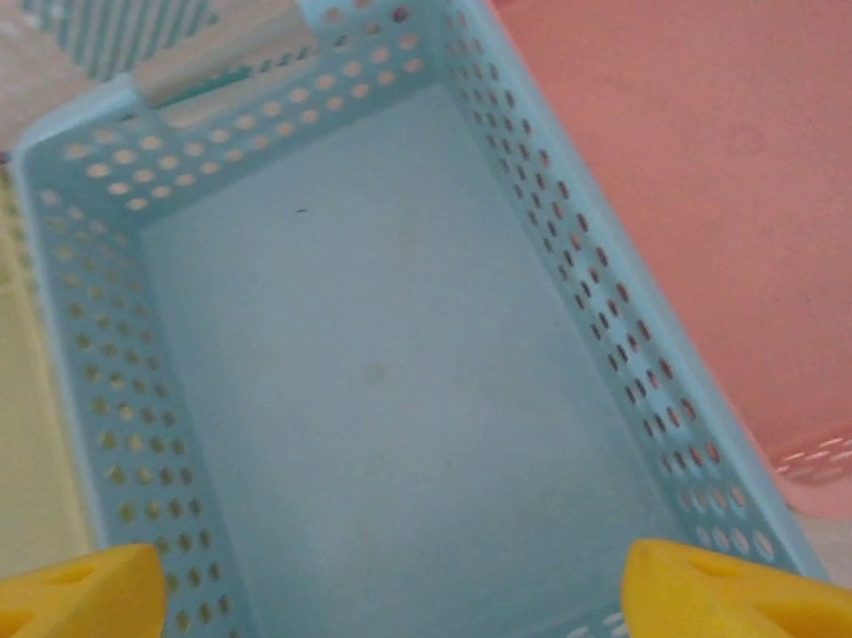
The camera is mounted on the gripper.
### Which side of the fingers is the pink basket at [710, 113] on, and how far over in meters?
Right 0.161 m

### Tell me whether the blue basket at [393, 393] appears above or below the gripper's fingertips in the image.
Above

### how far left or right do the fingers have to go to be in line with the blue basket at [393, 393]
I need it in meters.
Right 0.003 m

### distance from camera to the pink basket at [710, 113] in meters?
0.285 m

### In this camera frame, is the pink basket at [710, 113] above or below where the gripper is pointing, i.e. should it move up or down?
Up

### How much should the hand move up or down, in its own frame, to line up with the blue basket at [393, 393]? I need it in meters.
Down 0.067 m

